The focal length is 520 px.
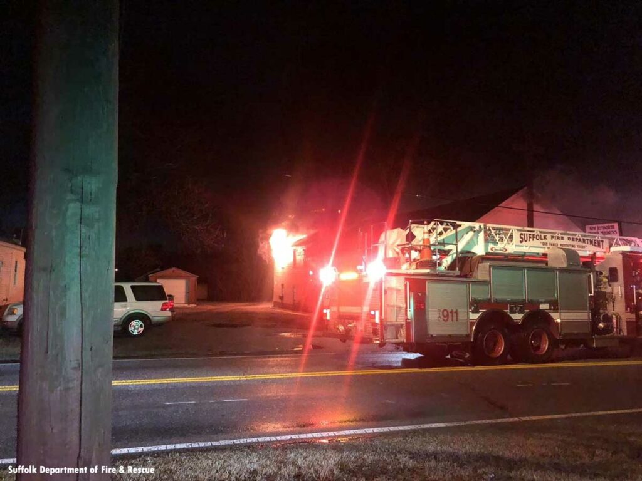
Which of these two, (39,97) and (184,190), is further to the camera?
(184,190)

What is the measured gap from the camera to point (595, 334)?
44.7ft

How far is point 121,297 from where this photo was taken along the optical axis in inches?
658

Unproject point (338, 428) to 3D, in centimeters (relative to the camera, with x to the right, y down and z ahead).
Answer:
(21, 230, 639)

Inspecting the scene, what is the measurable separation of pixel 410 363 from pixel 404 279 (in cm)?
215

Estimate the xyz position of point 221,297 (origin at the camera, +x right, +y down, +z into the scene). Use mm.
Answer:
(-11063, 6317, 58125)

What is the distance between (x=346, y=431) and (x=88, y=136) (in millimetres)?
5018

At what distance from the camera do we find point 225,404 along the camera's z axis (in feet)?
24.9

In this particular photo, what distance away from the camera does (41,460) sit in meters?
2.06

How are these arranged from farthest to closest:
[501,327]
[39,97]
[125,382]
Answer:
[501,327]
[125,382]
[39,97]

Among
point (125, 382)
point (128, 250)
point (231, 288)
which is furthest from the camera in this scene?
point (231, 288)

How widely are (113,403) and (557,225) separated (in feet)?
84.9

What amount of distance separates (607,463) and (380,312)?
6610 mm

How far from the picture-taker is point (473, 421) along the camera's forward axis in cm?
677

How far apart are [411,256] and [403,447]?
7.60 m

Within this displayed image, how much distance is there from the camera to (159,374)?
10.2 meters

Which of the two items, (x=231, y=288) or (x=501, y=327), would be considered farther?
(x=231, y=288)

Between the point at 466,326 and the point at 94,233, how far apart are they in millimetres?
10738

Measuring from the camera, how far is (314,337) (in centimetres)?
1817

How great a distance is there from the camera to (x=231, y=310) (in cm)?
3403

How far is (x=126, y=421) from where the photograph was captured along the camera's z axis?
21.8 feet

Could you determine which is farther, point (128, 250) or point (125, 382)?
point (128, 250)

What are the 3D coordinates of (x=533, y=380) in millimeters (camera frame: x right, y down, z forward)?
(4058, 2671, 9953)
